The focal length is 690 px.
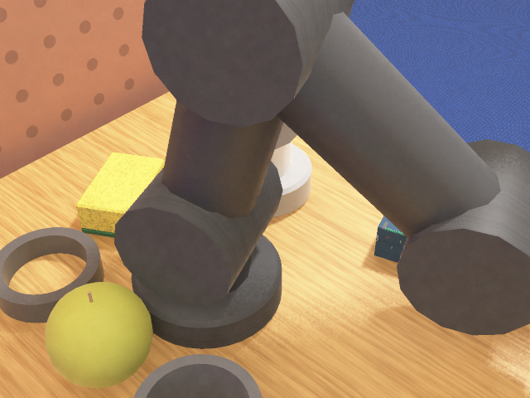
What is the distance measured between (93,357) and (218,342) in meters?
0.110

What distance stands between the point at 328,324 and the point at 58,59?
443mm

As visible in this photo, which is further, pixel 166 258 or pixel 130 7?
pixel 130 7

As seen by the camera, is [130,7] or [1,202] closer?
[1,202]

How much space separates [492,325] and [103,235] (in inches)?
15.10

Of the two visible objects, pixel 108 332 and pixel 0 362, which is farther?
pixel 0 362

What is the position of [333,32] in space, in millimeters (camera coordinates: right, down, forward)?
(42, -101, 417)

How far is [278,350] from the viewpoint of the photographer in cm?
57.9

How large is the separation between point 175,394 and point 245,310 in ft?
0.289

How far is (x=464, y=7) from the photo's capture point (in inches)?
124.59

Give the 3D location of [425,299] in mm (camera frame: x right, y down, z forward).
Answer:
(118, 74, 506)

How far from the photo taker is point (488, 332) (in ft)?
1.646

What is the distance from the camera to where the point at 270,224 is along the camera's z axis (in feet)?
2.302

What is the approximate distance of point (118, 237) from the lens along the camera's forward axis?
53.9 centimetres

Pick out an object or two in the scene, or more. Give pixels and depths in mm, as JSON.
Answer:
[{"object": "sponge", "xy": [115, 191], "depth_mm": 685}]

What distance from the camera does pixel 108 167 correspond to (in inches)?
28.20

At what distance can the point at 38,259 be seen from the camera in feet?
2.186

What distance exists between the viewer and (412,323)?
1.968ft
